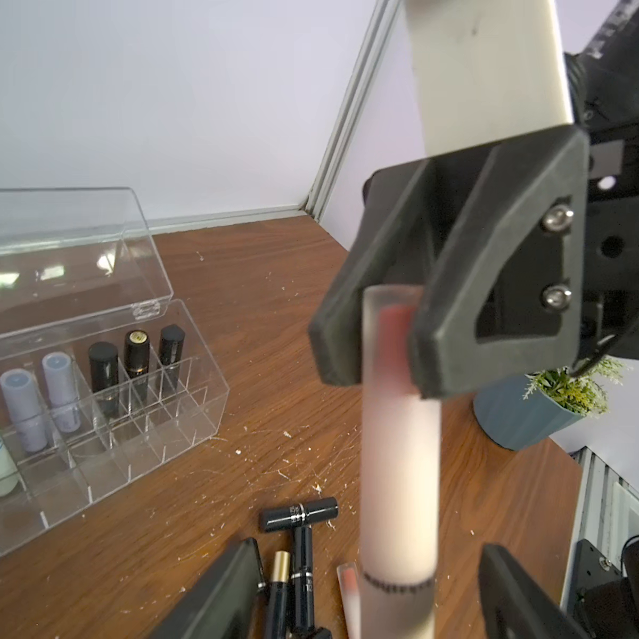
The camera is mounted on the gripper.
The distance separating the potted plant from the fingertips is 44.9 cm.
